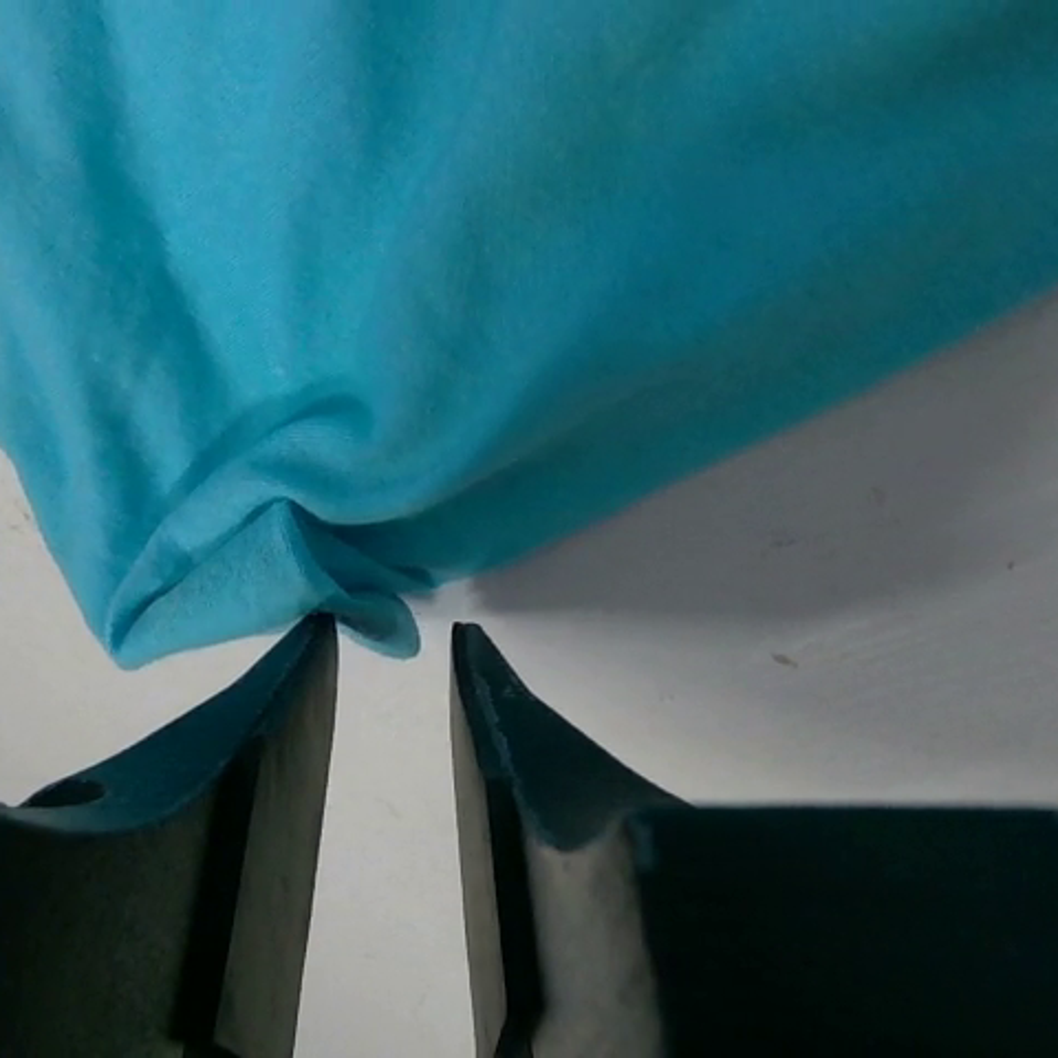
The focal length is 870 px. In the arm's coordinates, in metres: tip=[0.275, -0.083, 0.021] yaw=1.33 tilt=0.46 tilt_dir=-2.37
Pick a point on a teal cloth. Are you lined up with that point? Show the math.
Teal cloth: at (325, 303)
Spot straight below the gripper: (413, 605)
Gap right in the image ≈ -0.014 m
Gap up in the image ≈ 0.053 m
Image right, in the arm's axes = (cos(yaw), sin(yaw)) = (cos(1.33), sin(1.33)) = (0.238, 0.971)
Image up, in the arm's axes = (-sin(yaw), cos(yaw)) = (-0.971, 0.238)
Move = gap right × image right + gap up × image up = -0.014 × (0.238, 0.971) + 0.053 × (-0.971, 0.238) = (-0.055, -0.001) m
New position = tip + move = (0.275, -0.083) + (-0.055, -0.001) = (0.220, -0.084) m
Distance to move = √((-0.055)² + (-0.001)²) = 0.055 m
Lined up (within 0.02 m)? 0.055 ≥ 0.02, so no
